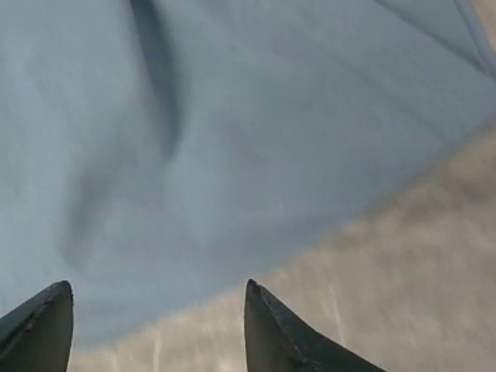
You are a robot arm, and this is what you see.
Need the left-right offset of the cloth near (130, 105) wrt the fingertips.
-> 15 mm to the left
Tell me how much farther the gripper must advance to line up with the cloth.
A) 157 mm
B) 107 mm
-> B
